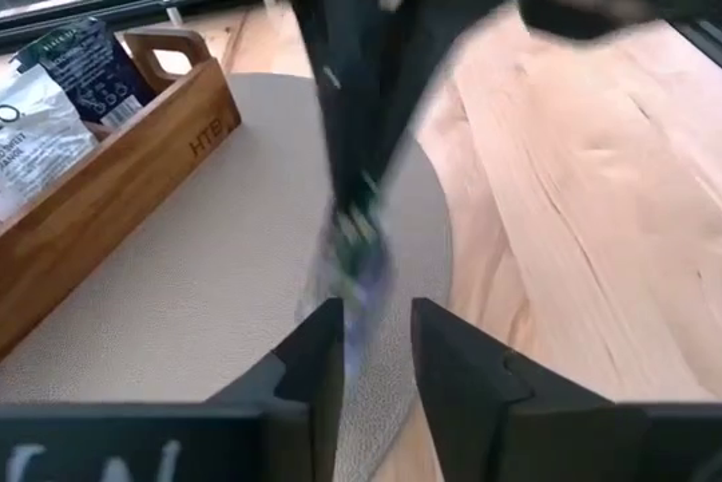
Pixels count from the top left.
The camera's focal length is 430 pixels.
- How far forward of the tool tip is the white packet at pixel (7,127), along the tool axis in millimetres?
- 119 mm along the approach axis.
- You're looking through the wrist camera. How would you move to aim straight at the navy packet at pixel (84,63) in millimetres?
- Translate 169 mm to the left and 70 mm up.
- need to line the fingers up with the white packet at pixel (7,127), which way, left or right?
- Confirmed: left.
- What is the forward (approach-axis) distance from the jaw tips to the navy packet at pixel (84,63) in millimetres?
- 190 mm forward.
